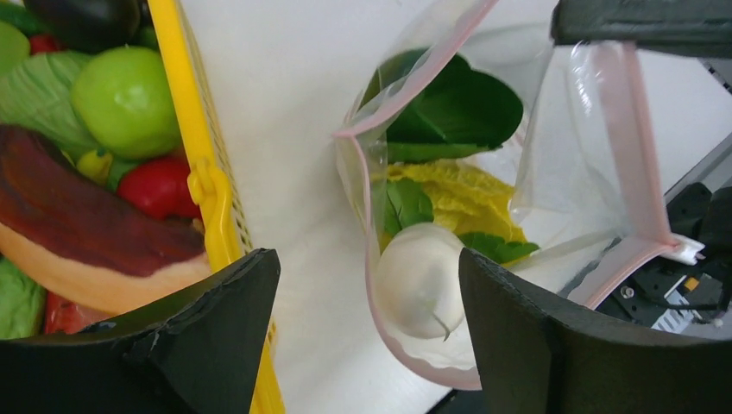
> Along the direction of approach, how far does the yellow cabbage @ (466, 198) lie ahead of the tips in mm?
119 mm along the approach axis.
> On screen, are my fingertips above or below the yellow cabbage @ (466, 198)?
In the photo, the fingertips are below the yellow cabbage @ (466, 198).
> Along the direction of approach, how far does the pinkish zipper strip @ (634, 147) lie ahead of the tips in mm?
25 mm along the approach axis.
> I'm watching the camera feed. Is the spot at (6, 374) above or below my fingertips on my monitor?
The spot at (6, 374) appears below the fingertips in the photo.
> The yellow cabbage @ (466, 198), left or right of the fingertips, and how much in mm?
Estimate: 77 mm right.
